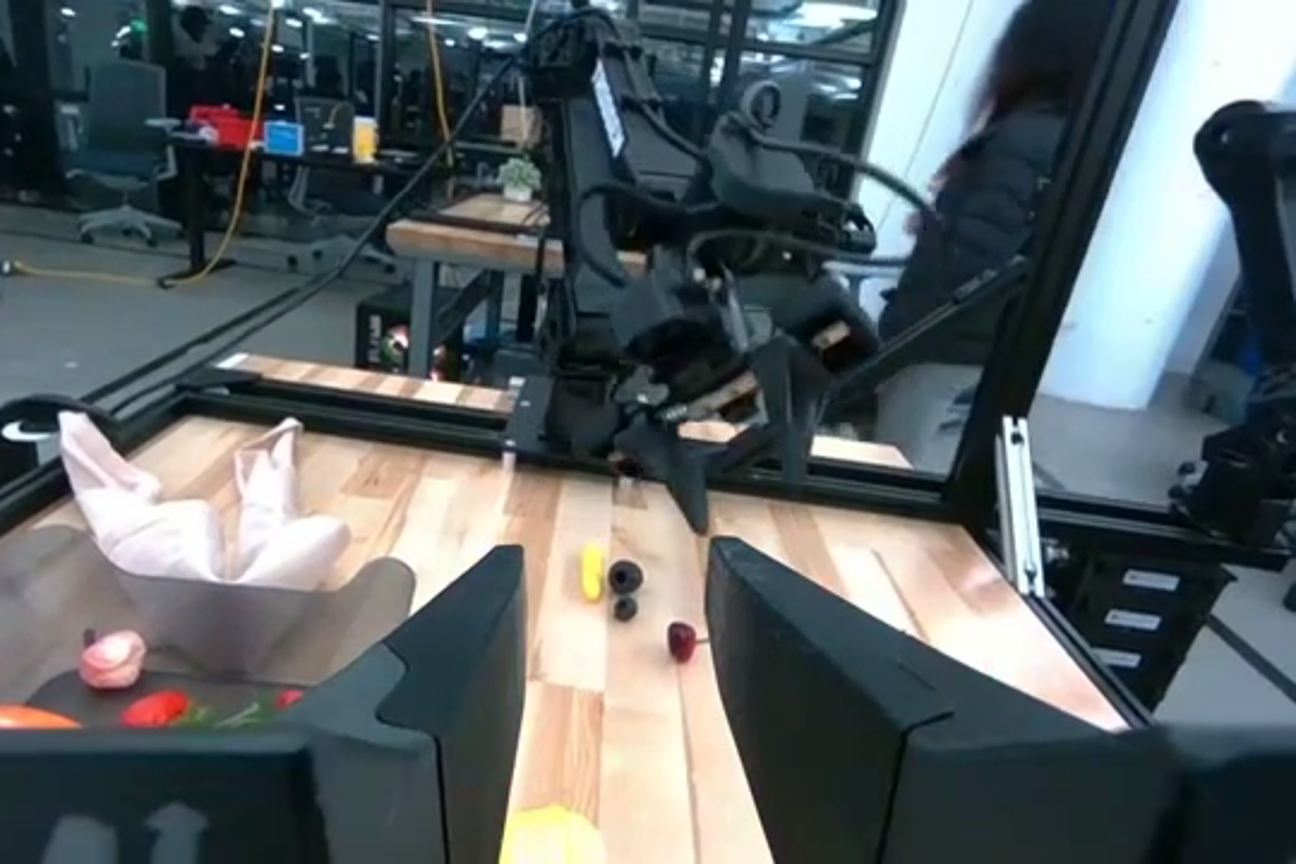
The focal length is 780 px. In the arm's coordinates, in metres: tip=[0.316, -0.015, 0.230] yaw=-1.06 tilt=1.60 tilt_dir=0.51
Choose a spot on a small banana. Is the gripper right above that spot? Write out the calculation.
Small banana: pixel (594, 572)
Spot straight below the gripper: below the image
Gap right in the image ≈ 0.056 m
Gap up in the image ≈ 0.390 m
Image right, in the arm's axes = (cos(yaw), sin(yaw)) = (cos(-1.06), sin(-1.06)) = (0.489, -0.872)
Image up, in the arm's axes = (-sin(yaw), cos(yaw)) = (0.872, 0.489)
Move = gap right × image right + gap up × image up = 0.056 × (0.489, -0.872) + 0.390 × (0.872, 0.489) = (0.367, 0.142) m
New position = tip + move = (0.316, -0.015) + (0.367, 0.142) = (0.683, 0.127) m
Length of the move = √(0.367² + 0.142²) = 0.394 m
Lined up (within 0.02 m)? 0.394 ≥ 0.02, so no
